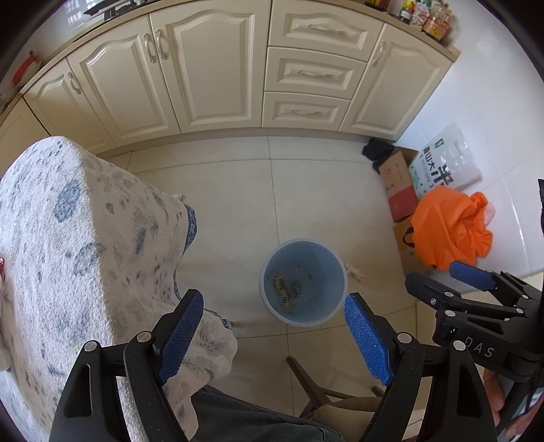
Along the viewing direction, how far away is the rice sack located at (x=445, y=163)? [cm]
Depth: 58.1 centimetres.
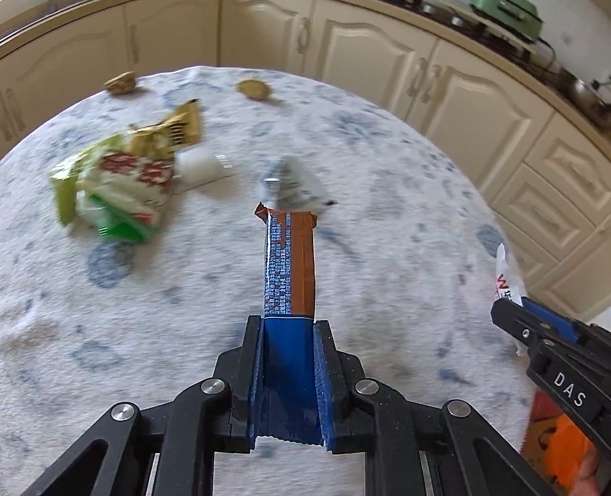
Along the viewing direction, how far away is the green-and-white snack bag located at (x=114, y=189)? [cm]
Depth: 17.3 centimetres.
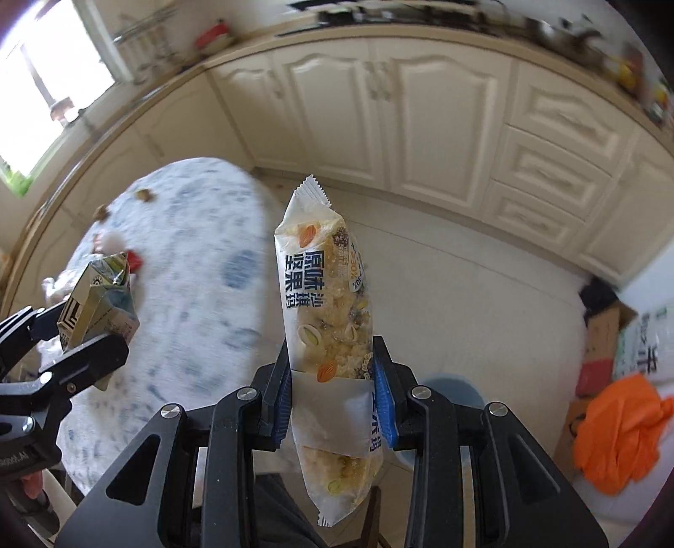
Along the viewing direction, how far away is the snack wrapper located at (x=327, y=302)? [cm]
Depth: 9.7 centimetres.
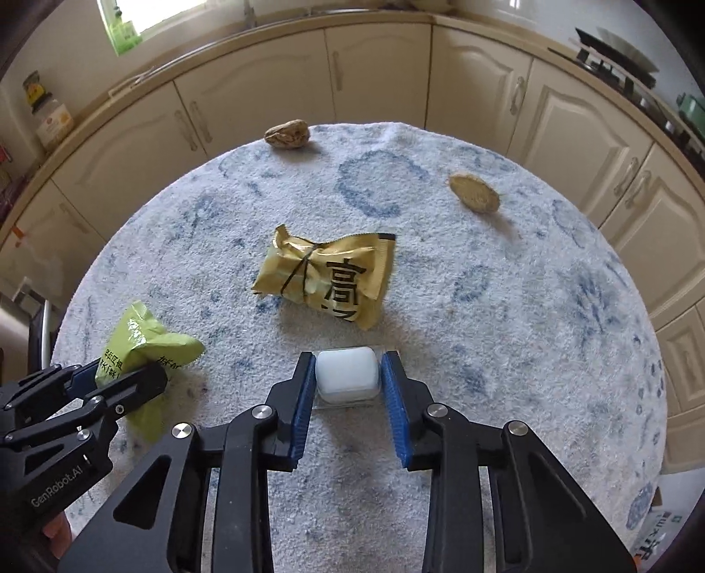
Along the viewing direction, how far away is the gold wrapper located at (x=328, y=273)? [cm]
Depth: 12.7 centimetres.
